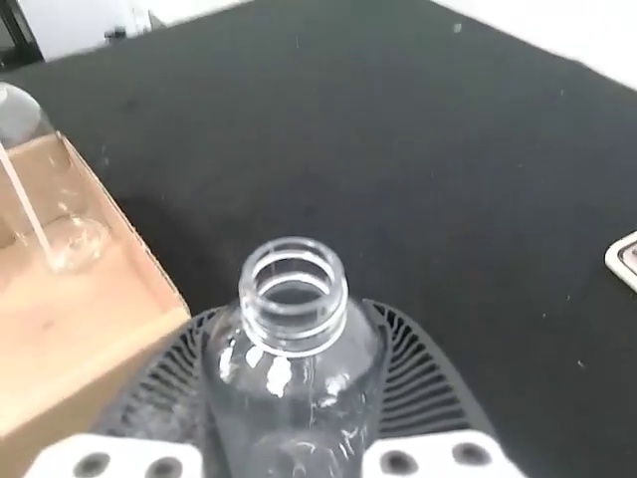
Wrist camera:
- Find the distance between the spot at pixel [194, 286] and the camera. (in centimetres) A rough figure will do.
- 28 centimetres
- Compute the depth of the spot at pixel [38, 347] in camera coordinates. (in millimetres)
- 249 millimetres
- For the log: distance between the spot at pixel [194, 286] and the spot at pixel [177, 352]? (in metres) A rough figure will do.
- 0.18 metres
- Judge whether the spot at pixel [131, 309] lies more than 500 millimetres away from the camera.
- No
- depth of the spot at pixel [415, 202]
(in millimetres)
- 316 millimetres
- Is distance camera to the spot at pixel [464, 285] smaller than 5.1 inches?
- No
